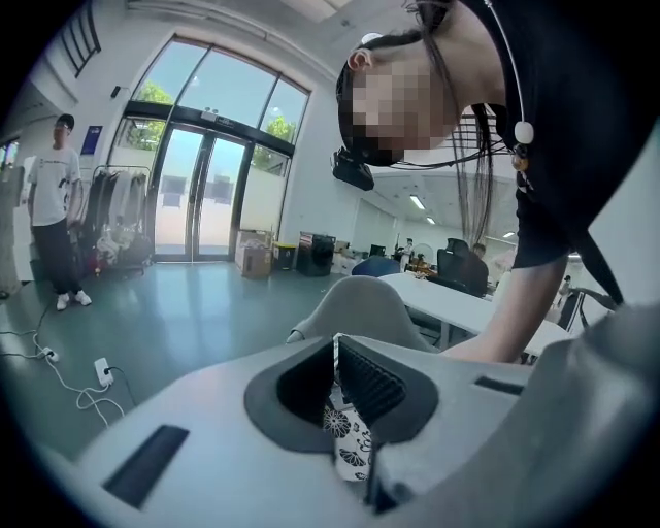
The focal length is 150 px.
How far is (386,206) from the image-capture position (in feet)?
17.608

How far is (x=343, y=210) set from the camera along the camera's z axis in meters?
4.141

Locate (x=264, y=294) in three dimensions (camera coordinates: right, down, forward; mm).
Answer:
(-921, 443, 1979)

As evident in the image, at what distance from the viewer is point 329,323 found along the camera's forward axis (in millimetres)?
504

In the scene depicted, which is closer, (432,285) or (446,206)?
(432,285)

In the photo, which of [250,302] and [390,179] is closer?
[250,302]

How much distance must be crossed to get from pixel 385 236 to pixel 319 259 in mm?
3753

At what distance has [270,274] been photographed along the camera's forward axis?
2701 millimetres

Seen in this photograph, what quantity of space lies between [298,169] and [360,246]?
2.996 m

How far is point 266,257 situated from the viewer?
97.41 inches

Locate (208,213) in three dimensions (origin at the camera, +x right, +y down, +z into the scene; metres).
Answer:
(-2.261, -0.876, 2.333)

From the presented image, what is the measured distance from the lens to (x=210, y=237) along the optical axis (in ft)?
8.088

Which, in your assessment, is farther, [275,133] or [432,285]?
[275,133]

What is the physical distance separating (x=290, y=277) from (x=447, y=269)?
2.407 metres

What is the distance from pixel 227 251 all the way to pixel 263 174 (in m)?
1.722

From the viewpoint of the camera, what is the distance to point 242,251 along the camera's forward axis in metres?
2.265

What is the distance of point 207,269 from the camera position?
220.4 centimetres
